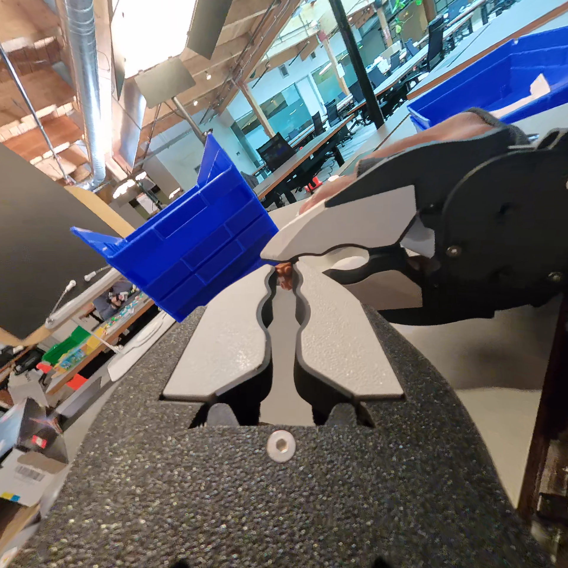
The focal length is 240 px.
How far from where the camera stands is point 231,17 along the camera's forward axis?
465.6 centimetres

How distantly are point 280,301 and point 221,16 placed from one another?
0.775 m

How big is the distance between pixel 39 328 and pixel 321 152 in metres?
2.707

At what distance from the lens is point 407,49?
15.425 feet

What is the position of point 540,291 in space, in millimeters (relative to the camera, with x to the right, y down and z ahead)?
(117, 3, 108)

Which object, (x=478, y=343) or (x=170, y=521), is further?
(x=478, y=343)

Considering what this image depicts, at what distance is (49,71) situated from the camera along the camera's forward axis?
3.278 metres

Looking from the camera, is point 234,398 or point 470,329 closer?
point 234,398

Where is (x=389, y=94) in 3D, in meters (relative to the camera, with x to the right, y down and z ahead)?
(1.656, -2.980, 3.743)

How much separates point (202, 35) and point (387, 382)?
0.956 m

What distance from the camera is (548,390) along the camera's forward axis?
12.4cm

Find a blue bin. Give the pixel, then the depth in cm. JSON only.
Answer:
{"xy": [190, 255], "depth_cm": 32.6}

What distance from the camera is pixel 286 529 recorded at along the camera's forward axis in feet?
0.130

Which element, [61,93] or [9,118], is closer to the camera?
[9,118]

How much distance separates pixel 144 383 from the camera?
2.61 inches

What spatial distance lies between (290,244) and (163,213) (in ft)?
1.726

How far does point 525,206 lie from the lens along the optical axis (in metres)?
0.094

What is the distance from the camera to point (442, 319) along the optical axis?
5.26 inches
